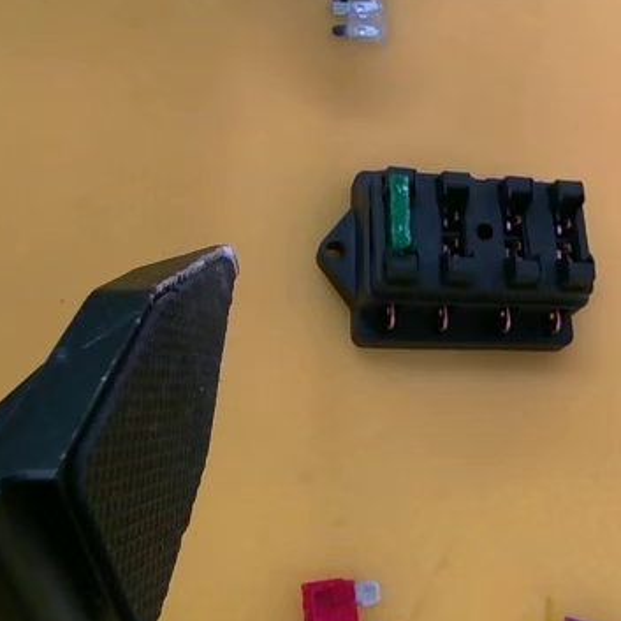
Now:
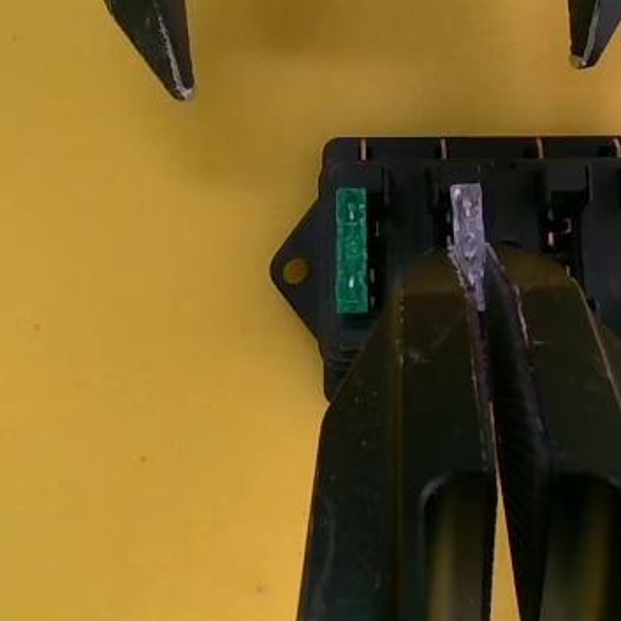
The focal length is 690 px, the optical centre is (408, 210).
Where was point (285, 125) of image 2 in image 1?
[324, 166]
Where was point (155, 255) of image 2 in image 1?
[235, 243]
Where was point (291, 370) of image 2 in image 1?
[327, 324]
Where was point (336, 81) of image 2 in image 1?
[357, 142]
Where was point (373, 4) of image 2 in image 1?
[379, 98]
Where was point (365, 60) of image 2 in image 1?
[375, 131]
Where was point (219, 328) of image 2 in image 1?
[278, 293]
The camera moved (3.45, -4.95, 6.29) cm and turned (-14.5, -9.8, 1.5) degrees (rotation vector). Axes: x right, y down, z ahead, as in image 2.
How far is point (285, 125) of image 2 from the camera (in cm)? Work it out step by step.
Match in image 1: (324, 166)
Lens distortion: small
With the camera's turn undone = (324, 166) rotated by (14.5, 9.8, -1.5) degrees = (438, -15)
Shift in x = 438 − 285 = 153 px
Pixels from centre = 438 − 408 = 30 px
Depth = (focal length × move right − pixels from centre × move ahead) / shift = (690 × 3.45 − 30 × 6.29) / 153 = (2380.5 − 188.7) / 153 = 2191.8 / 153 = 14.3 cm
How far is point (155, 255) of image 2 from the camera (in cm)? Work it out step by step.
Match in image 1: (235, 243)
Lens distortion: small
With the camera's turn undone = (235, 243) rotated by (14.5, 9.8, -1.5) degrees = (354, 70)
Shift in x = 354 − 155 = 199 px
Pixels from centre = 354 − 408 = -54 px
Depth = (focal length × move right − pixels from centre × move ahead) / shift = (690 × 3.45 − (-54) × 6.29) / 199 = (2380.5 − (-339.66)) / 199 = 2720.16 / 199 = 13.7 cm
